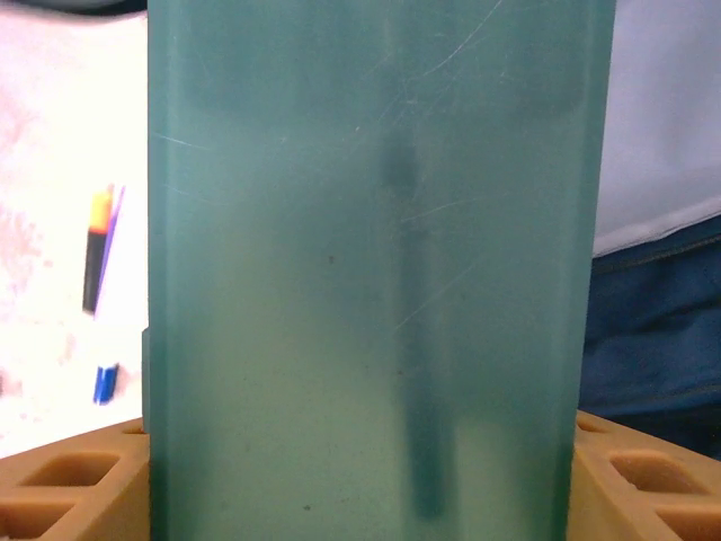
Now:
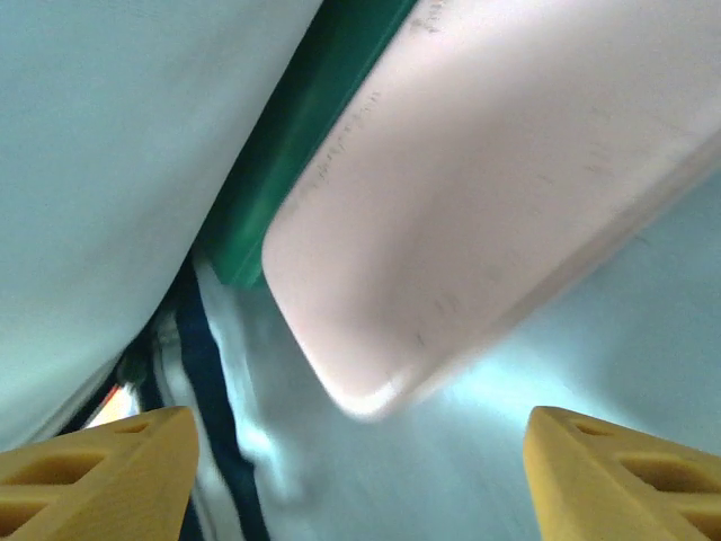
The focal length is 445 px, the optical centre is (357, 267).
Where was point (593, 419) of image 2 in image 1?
on the gripper
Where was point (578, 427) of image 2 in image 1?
on the gripper
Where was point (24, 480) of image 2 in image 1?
on the gripper
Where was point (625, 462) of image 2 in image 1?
on the gripper
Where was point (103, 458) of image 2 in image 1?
on the gripper
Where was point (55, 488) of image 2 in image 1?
on the gripper
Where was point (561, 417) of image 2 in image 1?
on the gripper
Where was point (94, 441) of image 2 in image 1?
on the gripper
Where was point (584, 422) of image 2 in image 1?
on the gripper
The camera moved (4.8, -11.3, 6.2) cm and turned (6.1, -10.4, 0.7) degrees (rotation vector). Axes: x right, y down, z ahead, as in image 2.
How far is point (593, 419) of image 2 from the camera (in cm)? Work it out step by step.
Match in image 1: it moves with the camera, so can't triangulate
Estimated depth ≈ 8.3 cm
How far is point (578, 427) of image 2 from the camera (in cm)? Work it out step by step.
Match in image 1: it moves with the camera, so can't triangulate
Estimated depth ≈ 8.1 cm
